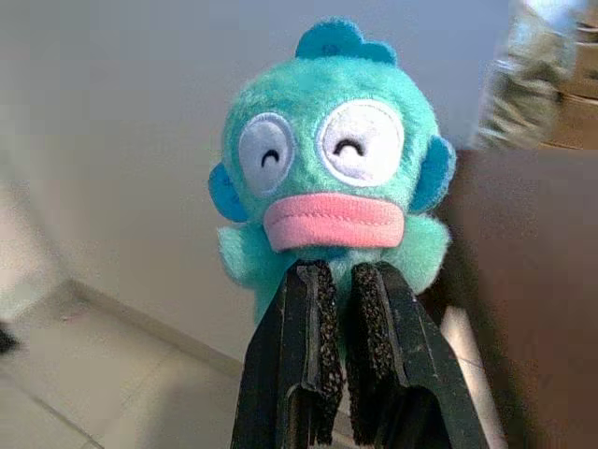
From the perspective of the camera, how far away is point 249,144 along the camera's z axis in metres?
0.11

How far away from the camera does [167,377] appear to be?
2.841 feet

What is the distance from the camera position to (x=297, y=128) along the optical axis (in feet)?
0.32

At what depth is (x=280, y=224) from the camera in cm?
9.9

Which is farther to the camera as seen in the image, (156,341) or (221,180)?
(156,341)

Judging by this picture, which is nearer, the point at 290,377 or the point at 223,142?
the point at 290,377

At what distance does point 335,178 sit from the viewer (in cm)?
9.7

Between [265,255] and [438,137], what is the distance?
59 millimetres

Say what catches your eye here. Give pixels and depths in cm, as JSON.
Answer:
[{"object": "plush", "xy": [333, 187], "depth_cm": 9.7}]

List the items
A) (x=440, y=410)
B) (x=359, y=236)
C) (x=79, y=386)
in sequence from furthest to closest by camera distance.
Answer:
(x=79, y=386) → (x=359, y=236) → (x=440, y=410)

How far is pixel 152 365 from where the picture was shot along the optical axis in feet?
2.91

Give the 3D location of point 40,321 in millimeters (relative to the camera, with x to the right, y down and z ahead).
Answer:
(-653, 254, 959)

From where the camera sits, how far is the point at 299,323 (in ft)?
0.24

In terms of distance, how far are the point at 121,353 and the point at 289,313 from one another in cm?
97.7

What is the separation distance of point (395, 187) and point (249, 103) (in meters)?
0.05

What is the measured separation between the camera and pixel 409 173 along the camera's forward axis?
102 millimetres

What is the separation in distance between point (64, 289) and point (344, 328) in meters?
1.10

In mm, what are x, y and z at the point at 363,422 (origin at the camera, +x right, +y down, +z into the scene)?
(13, 39, 73)
